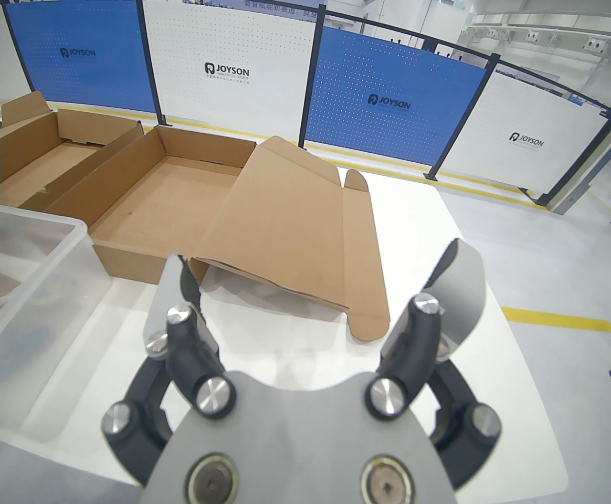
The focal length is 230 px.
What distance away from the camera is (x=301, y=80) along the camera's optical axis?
6.578ft

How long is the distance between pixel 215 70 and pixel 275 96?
1.891 feet

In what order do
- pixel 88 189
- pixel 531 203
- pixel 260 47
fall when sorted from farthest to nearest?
pixel 531 203 → pixel 260 47 → pixel 88 189

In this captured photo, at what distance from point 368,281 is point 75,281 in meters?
0.36

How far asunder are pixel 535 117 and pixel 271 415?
10.012 ft

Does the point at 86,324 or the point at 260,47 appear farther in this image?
the point at 260,47

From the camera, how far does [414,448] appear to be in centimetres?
5.0

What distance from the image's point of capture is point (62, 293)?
0.21 m

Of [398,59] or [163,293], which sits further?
[398,59]

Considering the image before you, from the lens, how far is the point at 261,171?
1.342 ft

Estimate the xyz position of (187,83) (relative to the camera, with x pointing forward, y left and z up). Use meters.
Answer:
(2.071, 1.114, 1.508)

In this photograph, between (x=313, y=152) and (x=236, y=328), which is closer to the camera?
(x=236, y=328)

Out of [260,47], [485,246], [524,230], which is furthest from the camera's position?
[524,230]

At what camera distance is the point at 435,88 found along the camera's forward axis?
190.8 centimetres

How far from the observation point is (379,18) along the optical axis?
2184mm

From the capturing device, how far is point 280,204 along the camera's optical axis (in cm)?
37.5

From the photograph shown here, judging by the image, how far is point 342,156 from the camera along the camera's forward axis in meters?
2.42

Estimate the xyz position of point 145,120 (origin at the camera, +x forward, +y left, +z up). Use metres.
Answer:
(2.285, 1.665, 1.278)

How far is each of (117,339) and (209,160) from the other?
391 millimetres

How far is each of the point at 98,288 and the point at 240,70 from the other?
2.37m

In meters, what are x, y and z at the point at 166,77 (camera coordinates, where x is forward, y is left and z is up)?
(2.035, 1.306, 1.563)

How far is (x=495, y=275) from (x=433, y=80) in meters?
1.66

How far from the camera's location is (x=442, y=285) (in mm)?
84
